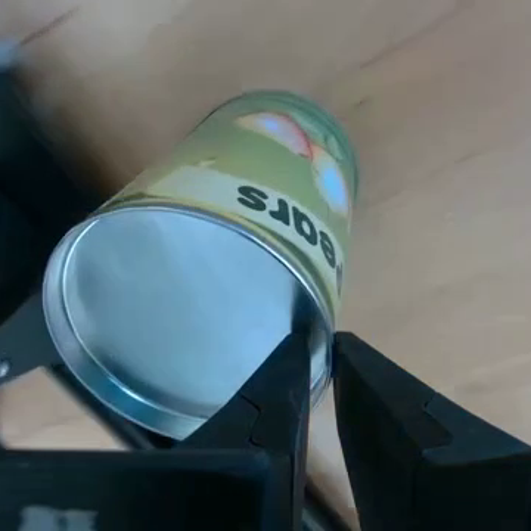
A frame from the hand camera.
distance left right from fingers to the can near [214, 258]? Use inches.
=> Left by 1 in
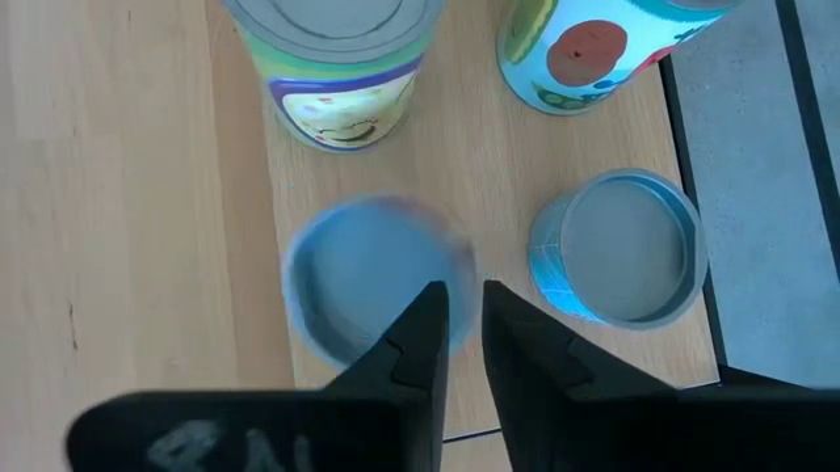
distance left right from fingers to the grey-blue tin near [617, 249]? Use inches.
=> Right by 3 in
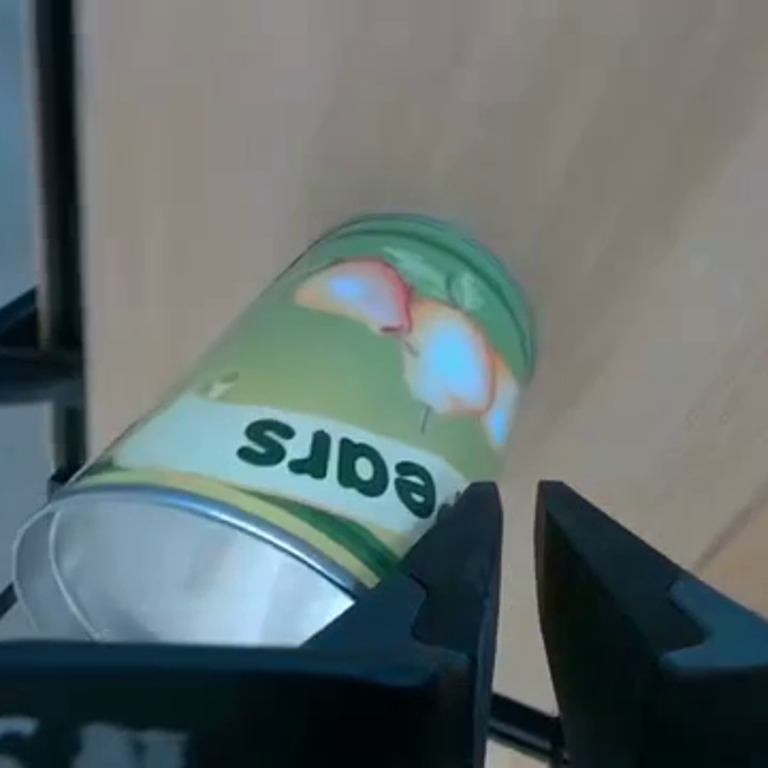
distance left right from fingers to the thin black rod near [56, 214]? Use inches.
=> Left by 5 in
